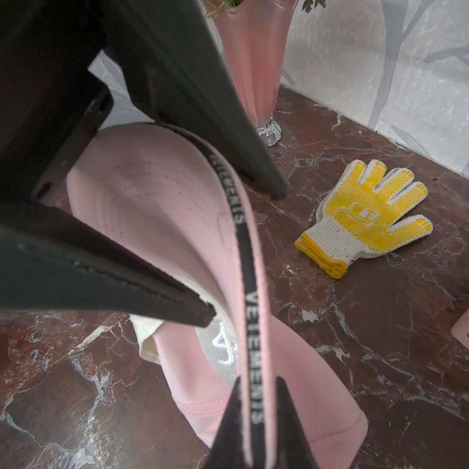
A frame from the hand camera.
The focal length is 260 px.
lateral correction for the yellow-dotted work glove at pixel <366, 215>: Right.
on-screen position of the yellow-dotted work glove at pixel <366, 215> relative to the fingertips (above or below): Above.
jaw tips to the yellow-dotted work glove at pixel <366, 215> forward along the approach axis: 307 mm.
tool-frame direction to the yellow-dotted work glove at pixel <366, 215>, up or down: Down.
